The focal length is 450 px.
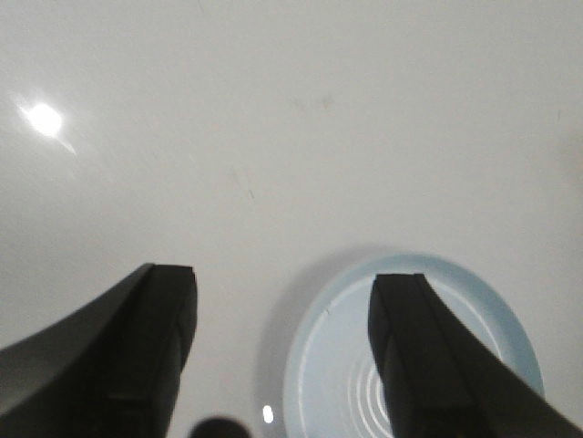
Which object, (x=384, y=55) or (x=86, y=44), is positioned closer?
(x=86, y=44)

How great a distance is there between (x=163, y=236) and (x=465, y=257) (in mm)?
225

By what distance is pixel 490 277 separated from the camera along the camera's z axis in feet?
1.131

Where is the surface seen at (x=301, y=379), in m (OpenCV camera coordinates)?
(0.006, 0.121, 0.301)

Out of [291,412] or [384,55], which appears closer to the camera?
[291,412]

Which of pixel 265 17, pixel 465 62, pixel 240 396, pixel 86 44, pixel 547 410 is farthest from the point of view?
pixel 465 62

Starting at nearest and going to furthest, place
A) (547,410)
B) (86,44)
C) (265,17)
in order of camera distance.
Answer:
(547,410) < (86,44) < (265,17)

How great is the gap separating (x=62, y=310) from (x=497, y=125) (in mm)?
357

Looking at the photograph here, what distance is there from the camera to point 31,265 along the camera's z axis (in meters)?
0.289

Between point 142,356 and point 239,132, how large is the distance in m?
0.265

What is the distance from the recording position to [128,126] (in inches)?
12.60

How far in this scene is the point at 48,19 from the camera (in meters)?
0.323

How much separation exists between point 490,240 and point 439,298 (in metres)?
0.280

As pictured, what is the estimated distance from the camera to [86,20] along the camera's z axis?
329 mm

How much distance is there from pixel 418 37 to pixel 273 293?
0.245 metres

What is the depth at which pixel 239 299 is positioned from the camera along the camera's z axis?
1.007 ft

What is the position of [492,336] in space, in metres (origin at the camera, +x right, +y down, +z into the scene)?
(0.149, 0.102, 0.335)

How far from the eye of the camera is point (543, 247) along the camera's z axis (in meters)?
0.359

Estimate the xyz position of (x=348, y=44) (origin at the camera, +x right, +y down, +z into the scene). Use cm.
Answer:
(4.6, -12.6, 36.7)

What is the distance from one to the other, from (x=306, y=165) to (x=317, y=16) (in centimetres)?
12.6

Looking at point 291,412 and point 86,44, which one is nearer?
point 291,412

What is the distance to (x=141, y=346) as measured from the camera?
0.275ft

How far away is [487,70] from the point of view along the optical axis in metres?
0.388
